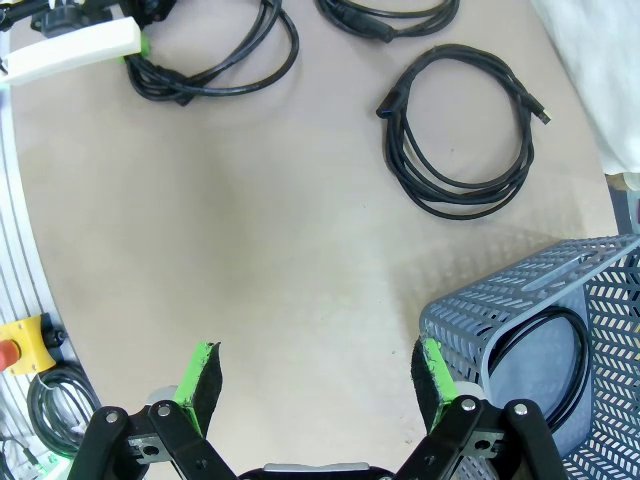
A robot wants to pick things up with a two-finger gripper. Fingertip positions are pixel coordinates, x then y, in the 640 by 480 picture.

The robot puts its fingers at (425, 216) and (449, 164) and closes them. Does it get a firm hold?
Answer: Yes

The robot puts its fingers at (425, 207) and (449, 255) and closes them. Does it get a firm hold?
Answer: No

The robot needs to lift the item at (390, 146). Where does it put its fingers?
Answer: [[489, 166], [512, 211]]

